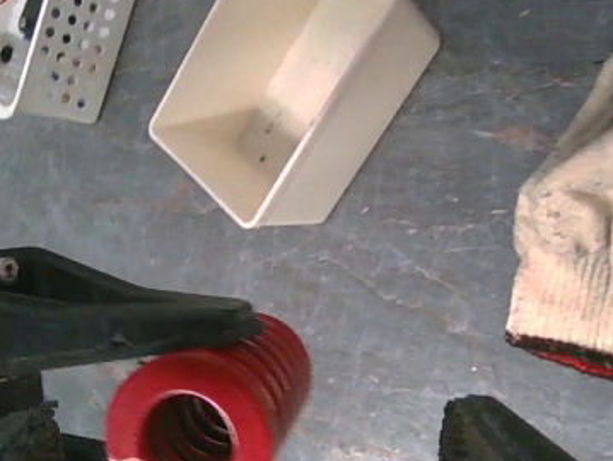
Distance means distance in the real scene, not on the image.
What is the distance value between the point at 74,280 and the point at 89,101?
0.403m

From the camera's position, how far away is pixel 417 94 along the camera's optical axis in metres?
0.381

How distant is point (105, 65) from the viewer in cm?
52.1

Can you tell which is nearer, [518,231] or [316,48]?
[518,231]

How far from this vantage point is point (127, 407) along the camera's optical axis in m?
0.114

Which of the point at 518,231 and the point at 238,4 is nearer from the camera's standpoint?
the point at 518,231

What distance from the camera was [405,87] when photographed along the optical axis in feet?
1.225

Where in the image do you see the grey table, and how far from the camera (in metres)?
(489, 24), 0.362 metres

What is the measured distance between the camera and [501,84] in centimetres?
35.6

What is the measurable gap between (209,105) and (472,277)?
18.8cm

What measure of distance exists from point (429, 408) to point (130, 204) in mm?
272

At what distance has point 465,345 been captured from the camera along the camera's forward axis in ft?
1.160

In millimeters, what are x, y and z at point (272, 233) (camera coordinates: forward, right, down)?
(427, -23, 1)

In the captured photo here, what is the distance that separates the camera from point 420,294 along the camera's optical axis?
14.52 inches

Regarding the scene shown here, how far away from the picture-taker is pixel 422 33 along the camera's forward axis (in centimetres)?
35.0

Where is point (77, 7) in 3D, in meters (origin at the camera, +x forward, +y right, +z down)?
(0.482, -0.174, -0.169)

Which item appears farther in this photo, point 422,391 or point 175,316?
point 422,391

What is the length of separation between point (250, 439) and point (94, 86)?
18.35 inches
